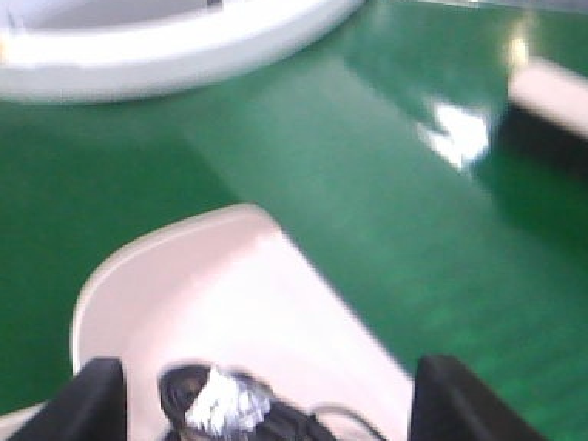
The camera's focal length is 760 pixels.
Prompt: depth of the dustpan seen at (219, 298)
Roughly is fine.
Response: Around 0.46 m.

Prompt: In this picture, how far from the camera is the point at (553, 232)? Roughly is fine.
Response: It's roughly 0.50 m from the lens.

Prompt: Need depth of the point at (343, 130) from the camera. Roughly is fine.
Response: Looks like 0.59 m.

